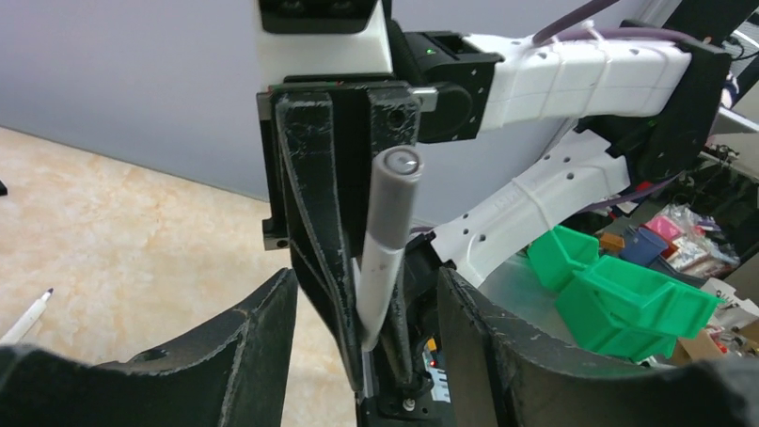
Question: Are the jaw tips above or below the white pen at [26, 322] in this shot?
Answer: Above

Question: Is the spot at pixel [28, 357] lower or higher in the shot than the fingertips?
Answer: Lower

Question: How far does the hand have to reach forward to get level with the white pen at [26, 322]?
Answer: Around 8.2cm

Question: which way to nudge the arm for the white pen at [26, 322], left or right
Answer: Left

